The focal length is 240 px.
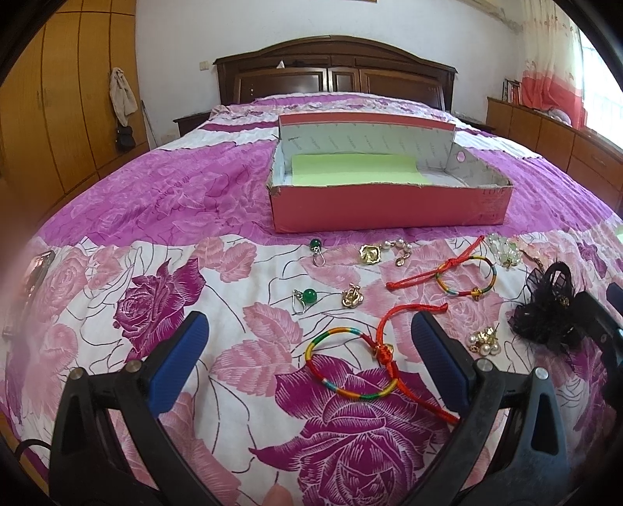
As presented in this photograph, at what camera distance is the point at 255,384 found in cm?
11.0

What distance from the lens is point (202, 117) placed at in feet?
4.887

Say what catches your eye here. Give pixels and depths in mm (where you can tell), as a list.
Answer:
- open red box [389,206]: 202 mm
- phone [37,273]
- clear bead bracelet [504,249]

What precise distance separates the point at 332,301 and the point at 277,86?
1924 millimetres

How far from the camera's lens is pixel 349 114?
28.9 cm

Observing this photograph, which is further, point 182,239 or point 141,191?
point 141,191

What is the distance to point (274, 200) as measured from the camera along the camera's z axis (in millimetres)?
201

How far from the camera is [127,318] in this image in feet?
0.461

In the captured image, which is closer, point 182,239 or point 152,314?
point 152,314

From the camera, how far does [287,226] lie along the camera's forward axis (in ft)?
0.712

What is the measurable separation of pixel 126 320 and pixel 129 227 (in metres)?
0.158

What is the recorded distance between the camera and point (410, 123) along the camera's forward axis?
29.0 centimetres

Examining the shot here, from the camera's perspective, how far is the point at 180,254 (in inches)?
7.75

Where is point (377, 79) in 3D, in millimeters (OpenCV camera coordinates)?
(548, -1336, 1491)

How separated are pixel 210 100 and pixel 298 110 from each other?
1.179 metres

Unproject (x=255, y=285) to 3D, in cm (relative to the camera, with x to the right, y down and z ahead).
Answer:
(-3.8, 2.7, 16.8)

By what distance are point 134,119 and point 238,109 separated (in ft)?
4.331
